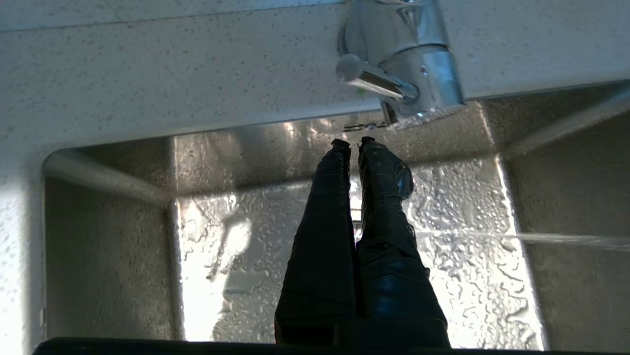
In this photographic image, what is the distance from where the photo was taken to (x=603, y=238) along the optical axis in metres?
0.335

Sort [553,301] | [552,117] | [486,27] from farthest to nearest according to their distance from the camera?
[553,301] > [552,117] > [486,27]

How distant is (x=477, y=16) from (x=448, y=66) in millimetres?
131

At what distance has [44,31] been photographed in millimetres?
223

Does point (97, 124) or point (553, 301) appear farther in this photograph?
point (553, 301)

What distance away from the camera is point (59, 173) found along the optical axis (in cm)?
23.1

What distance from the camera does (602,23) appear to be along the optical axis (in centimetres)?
27.3

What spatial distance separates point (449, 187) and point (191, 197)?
13.80 inches

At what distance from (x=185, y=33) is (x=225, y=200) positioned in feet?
0.745

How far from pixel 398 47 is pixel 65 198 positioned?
0.256 m

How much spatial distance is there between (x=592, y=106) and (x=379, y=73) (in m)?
0.282

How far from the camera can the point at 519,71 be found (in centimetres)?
26.2

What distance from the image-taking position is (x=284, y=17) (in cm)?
24.2

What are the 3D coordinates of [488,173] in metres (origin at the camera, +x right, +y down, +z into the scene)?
(0.245, -0.014, 0.458)

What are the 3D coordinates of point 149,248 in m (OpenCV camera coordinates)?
(-0.188, 0.073, 0.359)

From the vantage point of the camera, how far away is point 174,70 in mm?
234

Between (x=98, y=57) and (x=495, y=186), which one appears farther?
(x=495, y=186)

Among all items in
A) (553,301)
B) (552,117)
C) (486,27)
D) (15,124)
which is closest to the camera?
(15,124)

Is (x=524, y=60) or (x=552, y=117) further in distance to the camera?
(x=552, y=117)

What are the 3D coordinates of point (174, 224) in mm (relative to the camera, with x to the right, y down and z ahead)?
(-180, 52, 408)

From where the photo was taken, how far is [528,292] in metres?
0.437

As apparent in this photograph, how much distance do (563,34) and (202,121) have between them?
30.5 cm

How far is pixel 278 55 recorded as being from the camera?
9.54 inches
